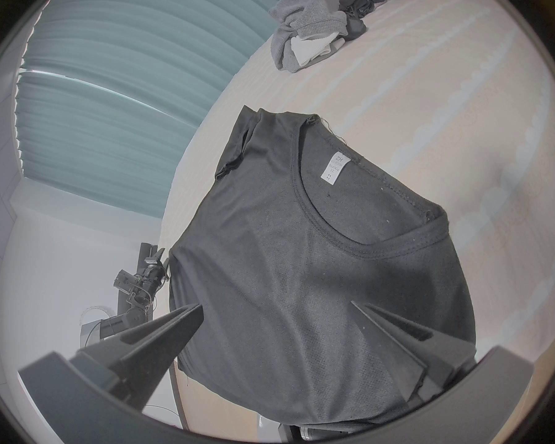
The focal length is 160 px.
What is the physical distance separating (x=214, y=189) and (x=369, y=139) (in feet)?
1.069

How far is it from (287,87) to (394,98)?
0.227 metres

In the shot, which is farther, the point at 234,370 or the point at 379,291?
the point at 234,370

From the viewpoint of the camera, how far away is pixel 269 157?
0.226 m

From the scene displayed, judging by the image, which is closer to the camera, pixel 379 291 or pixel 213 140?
pixel 379 291

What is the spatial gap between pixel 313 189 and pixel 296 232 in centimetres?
4.8

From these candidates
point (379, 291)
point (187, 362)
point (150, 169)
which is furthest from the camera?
point (150, 169)

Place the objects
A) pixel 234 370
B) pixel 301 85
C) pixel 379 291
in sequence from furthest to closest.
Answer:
pixel 301 85 → pixel 234 370 → pixel 379 291

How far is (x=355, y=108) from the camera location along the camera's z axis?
5.92 inches

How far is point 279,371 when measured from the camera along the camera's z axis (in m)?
0.125

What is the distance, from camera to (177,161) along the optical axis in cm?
159.7

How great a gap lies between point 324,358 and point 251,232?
16.5cm

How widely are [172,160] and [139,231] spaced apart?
126.6 centimetres

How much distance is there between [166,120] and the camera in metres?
1.180

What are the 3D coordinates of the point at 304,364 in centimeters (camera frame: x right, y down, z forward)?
(2.5, 12.7, 11.3)

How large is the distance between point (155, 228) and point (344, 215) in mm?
2822

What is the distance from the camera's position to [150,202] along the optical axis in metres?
1.977

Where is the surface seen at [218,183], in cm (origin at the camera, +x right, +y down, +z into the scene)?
(-13.6, -8.8, 34.9)

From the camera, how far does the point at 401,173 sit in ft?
0.357

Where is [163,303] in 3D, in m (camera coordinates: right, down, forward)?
(-0.486, 0.350, 0.542)

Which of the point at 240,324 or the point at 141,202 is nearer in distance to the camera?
the point at 240,324

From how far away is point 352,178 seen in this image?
0.136 metres

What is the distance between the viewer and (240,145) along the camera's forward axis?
287 mm
